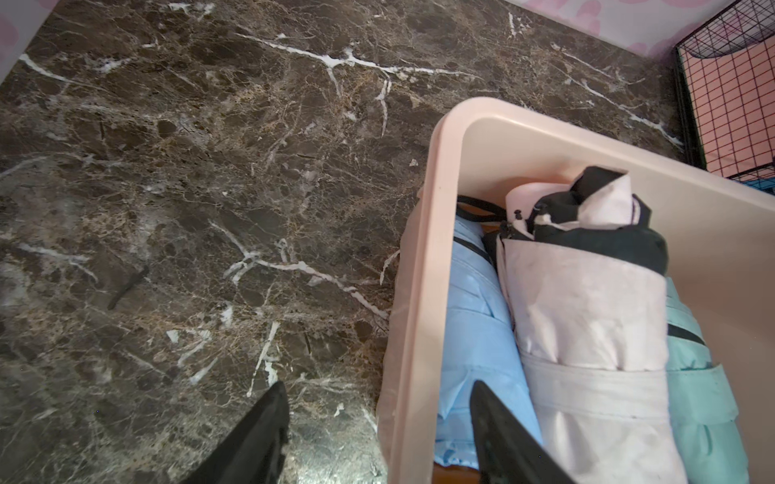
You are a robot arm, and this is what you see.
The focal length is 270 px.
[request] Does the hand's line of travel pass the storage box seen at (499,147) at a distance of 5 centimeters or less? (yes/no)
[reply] no
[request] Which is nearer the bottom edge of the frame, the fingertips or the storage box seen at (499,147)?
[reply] the fingertips
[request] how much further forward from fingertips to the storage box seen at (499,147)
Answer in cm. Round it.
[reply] 10 centimeters
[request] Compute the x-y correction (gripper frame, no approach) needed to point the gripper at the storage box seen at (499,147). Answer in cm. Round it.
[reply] right: 7 centimeters; up: 6 centimeters
